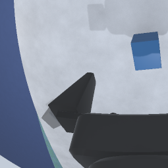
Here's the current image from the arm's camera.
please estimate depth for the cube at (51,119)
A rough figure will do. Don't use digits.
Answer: Three hundred twenty-nine millimetres.
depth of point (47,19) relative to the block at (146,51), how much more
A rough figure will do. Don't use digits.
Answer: Seventy-one millimetres.
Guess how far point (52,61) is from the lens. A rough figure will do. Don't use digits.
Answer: Two hundred eighty-nine millimetres.
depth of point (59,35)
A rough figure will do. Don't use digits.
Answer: Two hundred fifty-five millimetres.
